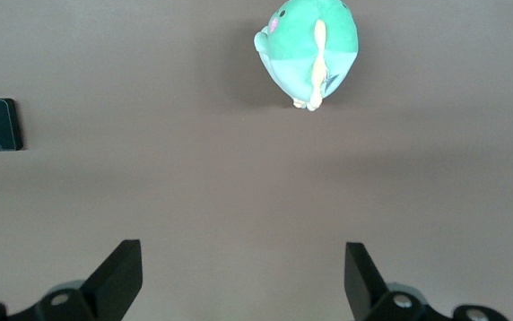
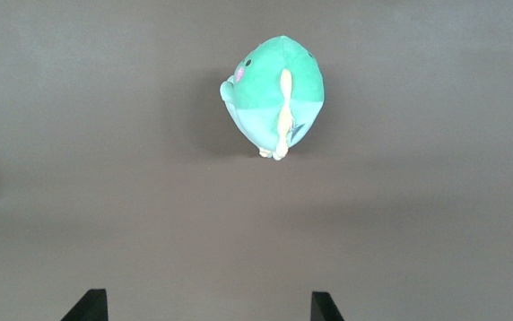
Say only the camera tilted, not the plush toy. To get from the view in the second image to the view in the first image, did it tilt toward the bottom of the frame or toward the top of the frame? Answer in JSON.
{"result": "toward the bottom of the frame"}

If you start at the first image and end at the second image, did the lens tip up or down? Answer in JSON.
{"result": "up"}

